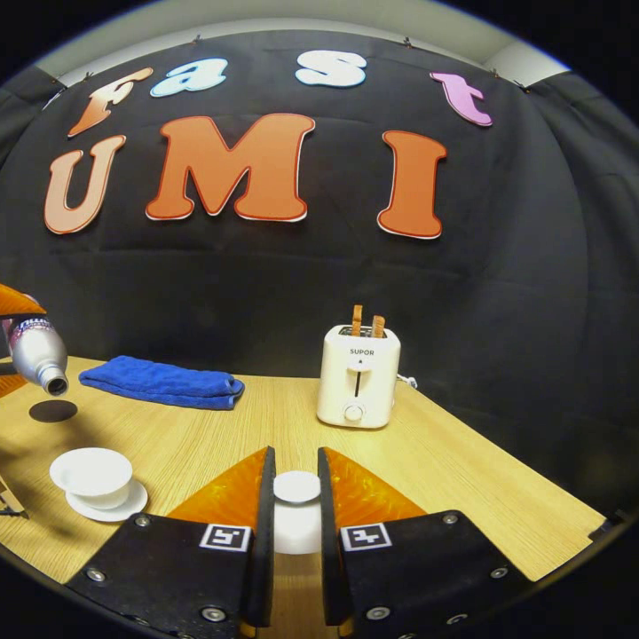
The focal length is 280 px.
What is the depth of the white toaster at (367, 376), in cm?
46.1
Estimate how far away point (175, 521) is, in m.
0.07
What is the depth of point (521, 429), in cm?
54.0
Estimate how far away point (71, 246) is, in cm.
59.6
